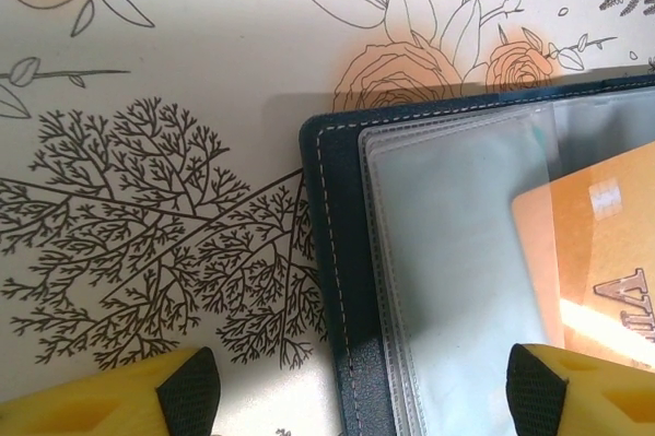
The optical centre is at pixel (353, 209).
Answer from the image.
Prompt: To reach the orange credit card, what x, y, z offset in cm should be added to the fingertip position? Axes are the camera's: x right, y down, z forward.
Response: [7.1, -2.8, 2.7]

